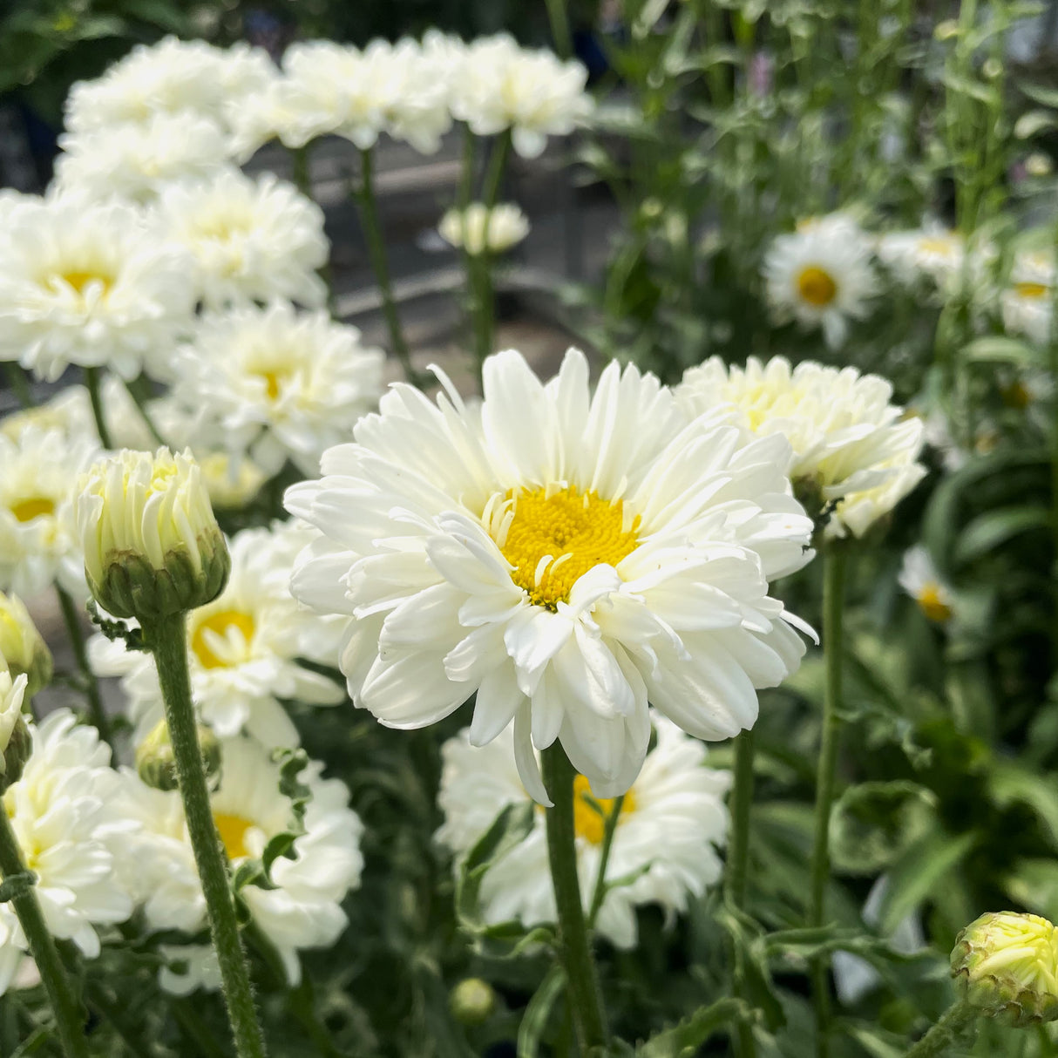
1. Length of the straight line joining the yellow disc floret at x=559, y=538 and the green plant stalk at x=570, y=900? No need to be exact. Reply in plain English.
In the real scene, the yellow disc floret at x=559, y=538 and the green plant stalk at x=570, y=900 are separated by 6 centimeters, point to point.
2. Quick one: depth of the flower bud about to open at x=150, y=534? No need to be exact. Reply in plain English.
The distance between the lens and the flower bud about to open at x=150, y=534 is 24 centimeters.
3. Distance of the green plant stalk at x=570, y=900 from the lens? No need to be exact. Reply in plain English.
The green plant stalk at x=570, y=900 appears at a camera distance of 27 centimeters.
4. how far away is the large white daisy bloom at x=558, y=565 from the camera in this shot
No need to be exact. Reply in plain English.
The large white daisy bloom at x=558, y=565 has a depth from the camera of 25 centimeters.
